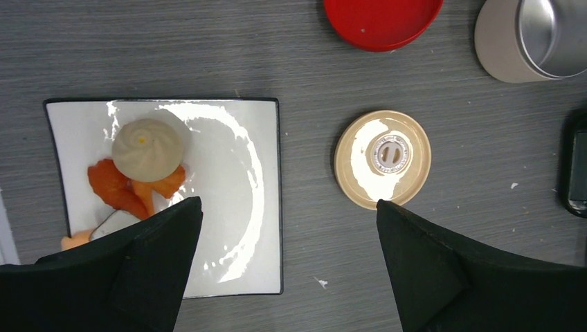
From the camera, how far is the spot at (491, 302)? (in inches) 2.5in
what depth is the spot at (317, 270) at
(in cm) 36.5cm
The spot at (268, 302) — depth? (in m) 0.362m
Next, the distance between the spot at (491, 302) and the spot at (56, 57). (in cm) 37.3cm
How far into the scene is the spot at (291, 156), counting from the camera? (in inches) 13.2in
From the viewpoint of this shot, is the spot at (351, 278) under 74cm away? yes
